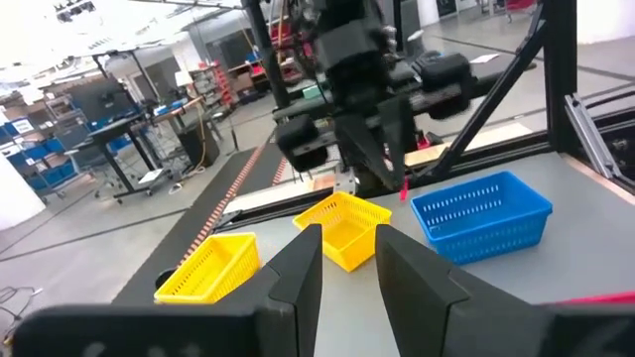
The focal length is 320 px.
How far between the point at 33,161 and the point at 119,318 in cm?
603.2

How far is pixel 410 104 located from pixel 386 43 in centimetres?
5.8

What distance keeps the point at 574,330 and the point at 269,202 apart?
2.531 feet

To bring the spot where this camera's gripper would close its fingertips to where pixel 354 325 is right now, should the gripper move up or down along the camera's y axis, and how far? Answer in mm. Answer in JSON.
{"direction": "down", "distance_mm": 164}

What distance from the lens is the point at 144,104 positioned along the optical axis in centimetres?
435.4

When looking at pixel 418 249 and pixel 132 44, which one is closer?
pixel 418 249

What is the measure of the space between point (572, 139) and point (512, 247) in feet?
0.929

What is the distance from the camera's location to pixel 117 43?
4.281 m

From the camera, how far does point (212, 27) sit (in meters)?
4.568

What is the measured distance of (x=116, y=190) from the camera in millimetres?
4625

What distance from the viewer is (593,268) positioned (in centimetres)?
36.3

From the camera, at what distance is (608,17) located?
293.3 cm

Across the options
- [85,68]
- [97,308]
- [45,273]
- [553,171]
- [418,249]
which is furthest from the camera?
[85,68]

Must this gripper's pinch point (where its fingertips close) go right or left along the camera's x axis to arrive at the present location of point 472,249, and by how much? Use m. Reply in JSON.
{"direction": "right", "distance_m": 0.187}

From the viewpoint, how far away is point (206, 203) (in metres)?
3.326

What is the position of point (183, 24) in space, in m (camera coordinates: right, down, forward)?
(-1.909, -2.198, 4.436)

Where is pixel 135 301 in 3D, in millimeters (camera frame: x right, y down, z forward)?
(-1292, 838, 2226)

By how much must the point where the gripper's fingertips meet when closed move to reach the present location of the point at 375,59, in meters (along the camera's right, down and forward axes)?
(0.038, -0.126, 0.170)

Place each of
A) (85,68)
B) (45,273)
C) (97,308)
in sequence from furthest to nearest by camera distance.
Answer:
1. (85,68)
2. (45,273)
3. (97,308)

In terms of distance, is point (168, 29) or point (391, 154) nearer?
point (391, 154)

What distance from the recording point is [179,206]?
11.522 ft

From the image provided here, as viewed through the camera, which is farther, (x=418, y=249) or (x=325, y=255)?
(x=325, y=255)

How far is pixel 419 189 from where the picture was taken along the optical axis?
24.62 inches

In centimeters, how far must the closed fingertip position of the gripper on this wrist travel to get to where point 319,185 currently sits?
66.7

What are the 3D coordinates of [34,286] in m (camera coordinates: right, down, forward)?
(-2.681, 0.975, 2.983)

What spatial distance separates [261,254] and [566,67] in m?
0.624

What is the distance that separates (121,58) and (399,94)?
16.970 feet
